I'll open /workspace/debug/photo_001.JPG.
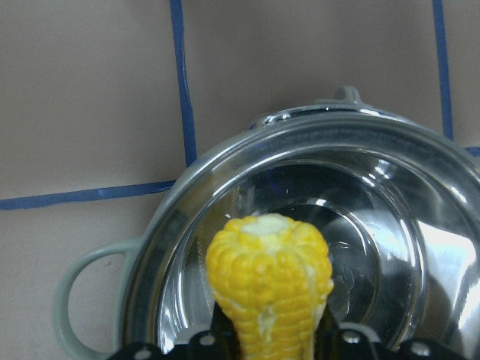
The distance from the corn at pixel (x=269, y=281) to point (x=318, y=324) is three centimetres.
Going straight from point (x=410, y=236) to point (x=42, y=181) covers thirty centimetres.
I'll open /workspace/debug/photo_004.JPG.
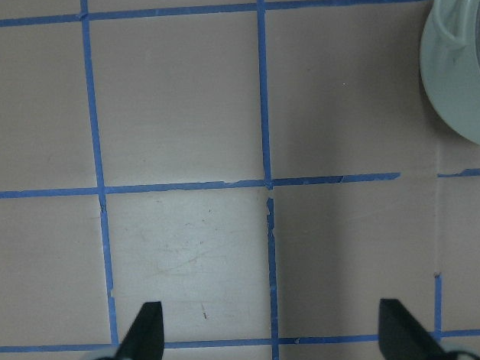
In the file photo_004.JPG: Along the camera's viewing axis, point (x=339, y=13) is forty-seven centimetres out.
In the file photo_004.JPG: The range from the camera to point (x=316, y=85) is forty-nine centimetres.
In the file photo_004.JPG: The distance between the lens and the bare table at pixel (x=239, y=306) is fifty-two centimetres.
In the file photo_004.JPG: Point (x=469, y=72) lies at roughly thirty-seven centimetres from the camera.
